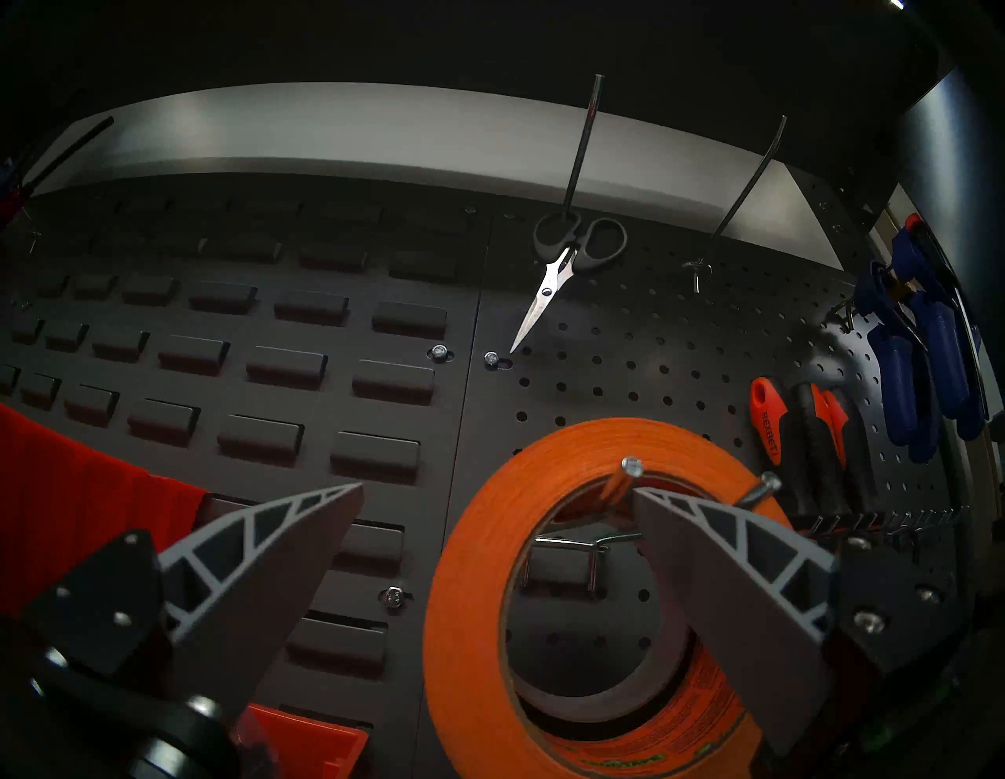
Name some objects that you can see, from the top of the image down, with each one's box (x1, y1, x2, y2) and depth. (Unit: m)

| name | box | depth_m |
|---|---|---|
| black-handled scissors | [510, 212, 628, 354] | 0.243 |
| red black screwdriver | [750, 377, 819, 518] | 0.228 |
| red black screwdriver | [792, 382, 851, 517] | 0.215 |
| red black screwdriver | [822, 387, 882, 514] | 0.230 |
| orange tape roll | [424, 418, 761, 779] | 0.086 |

